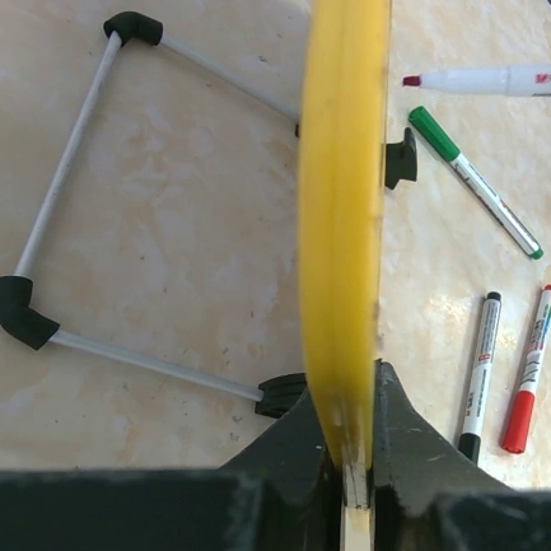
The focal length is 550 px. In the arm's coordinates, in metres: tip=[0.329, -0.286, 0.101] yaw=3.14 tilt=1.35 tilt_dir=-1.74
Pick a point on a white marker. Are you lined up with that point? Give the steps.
White marker: pixel (546, 79)
Spot straight below the gripper: (224, 430)
Offset right in the image ≈ 0.045 m
Offset up in the image ≈ 0.099 m
Image right, in the arm's axes = (cos(yaw), sin(yaw)) = (cos(3.14), sin(3.14)) = (-1.000, 0.002)
Image up, in the arm's axes = (-sin(yaw), cos(yaw)) = (-0.002, -1.000)
Move = offset right × image right + offset up × image up = 0.045 × (-1.000, 0.002) + 0.099 × (-0.002, -1.000) = (-0.045, -0.099) m
Target = tip + move = (0.329, -0.286) + (-0.045, -0.099) = (0.284, -0.385) m
Length of the move = √((-0.045)² + (-0.099)²) = 0.109 m
Lined up (within 0.02 m)? 0.109 ≥ 0.02, so no
